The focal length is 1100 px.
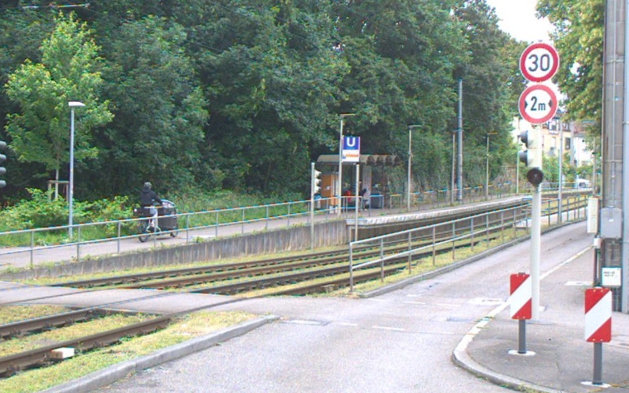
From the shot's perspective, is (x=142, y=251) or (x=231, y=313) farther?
(x=142, y=251)

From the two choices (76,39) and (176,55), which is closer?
(76,39)

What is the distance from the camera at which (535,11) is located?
38001mm

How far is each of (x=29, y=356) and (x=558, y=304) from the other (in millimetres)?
10570

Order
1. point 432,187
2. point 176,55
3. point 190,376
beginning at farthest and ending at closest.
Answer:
1. point 432,187
2. point 176,55
3. point 190,376

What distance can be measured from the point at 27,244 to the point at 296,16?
69.1 ft

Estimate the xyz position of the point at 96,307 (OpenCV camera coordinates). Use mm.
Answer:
(-3513, 1705, 17466)

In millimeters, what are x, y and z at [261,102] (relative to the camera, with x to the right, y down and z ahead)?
(-2324, -3902, 47858)

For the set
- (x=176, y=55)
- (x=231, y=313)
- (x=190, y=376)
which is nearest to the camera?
(x=190, y=376)

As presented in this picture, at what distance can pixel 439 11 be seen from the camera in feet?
200

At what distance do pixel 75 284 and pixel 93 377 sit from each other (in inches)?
564

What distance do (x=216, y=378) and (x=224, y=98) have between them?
1565 inches

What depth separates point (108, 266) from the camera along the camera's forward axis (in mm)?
28610

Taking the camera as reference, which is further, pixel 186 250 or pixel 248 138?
pixel 248 138

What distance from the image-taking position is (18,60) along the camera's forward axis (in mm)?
38579

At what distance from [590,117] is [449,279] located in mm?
12063

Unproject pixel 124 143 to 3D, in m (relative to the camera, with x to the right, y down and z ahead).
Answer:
(-7.01, -1.86, 40.08)

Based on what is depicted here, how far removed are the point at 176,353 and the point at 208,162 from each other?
3495 cm

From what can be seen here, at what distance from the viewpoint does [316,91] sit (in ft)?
163

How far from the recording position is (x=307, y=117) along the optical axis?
51.4 metres

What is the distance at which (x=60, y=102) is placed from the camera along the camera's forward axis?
35075 mm

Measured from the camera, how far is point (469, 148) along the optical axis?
7528 cm

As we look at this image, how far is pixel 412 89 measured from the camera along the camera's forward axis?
198 feet
